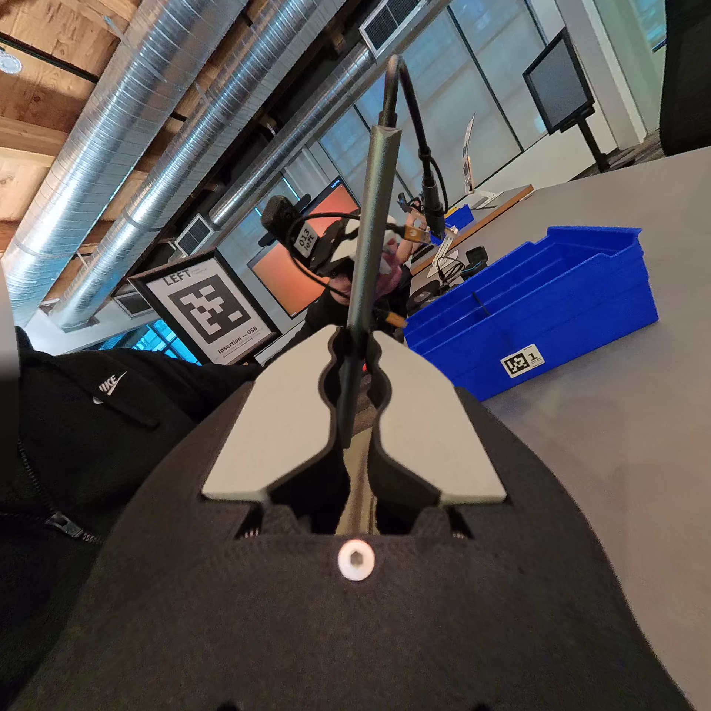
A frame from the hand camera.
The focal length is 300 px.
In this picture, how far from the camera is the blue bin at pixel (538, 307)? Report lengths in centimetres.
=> 31.8 centimetres or so.
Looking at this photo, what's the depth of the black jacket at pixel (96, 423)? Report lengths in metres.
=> Estimated at 0.360 metres.
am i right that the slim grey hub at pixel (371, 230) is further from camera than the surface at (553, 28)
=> no
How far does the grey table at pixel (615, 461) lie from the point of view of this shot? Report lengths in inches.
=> Looks like 9.0 inches.
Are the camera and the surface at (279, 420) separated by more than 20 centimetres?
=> no
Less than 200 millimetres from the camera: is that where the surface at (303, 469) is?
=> yes
